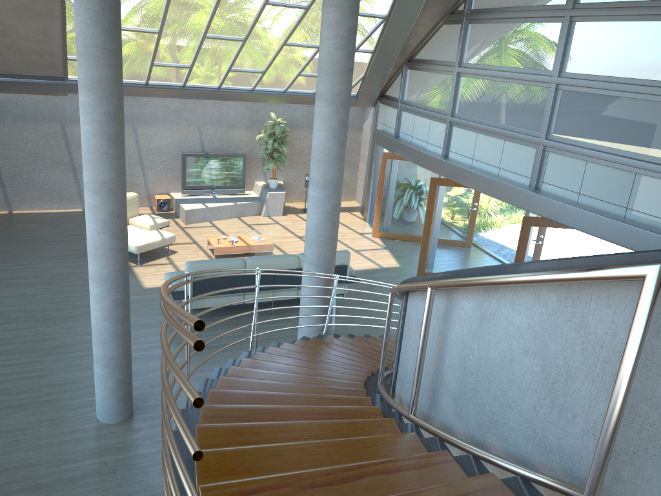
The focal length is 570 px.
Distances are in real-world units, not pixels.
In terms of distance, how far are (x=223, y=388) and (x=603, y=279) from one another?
8.55 ft

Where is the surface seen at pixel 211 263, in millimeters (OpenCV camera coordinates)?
(-1739, 221, 8357)

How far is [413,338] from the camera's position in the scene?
335 cm

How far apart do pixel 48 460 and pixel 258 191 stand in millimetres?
9736

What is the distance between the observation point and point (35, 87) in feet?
37.1

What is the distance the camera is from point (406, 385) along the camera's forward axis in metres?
3.46

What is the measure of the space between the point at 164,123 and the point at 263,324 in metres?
7.00

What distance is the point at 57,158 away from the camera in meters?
12.8

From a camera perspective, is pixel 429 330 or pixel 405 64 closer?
pixel 429 330

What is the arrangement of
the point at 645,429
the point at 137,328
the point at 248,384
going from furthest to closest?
the point at 137,328
the point at 248,384
the point at 645,429

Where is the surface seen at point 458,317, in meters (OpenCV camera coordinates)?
(0.59, 0.32, 2.63)

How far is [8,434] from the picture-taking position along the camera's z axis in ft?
19.2

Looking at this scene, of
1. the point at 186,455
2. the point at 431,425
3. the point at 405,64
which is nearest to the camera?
the point at 186,455

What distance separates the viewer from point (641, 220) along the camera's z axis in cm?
720

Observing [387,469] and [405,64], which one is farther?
[405,64]

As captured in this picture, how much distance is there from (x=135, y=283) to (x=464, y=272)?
8.16 meters

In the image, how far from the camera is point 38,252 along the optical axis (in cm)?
1063

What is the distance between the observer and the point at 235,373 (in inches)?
159

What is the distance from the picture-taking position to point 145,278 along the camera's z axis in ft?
32.5

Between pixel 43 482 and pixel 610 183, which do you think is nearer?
pixel 43 482

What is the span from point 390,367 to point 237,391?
2.66 m

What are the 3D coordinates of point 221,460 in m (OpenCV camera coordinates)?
(-0.43, 0.85, 2.28)

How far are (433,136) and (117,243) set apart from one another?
24.4 ft
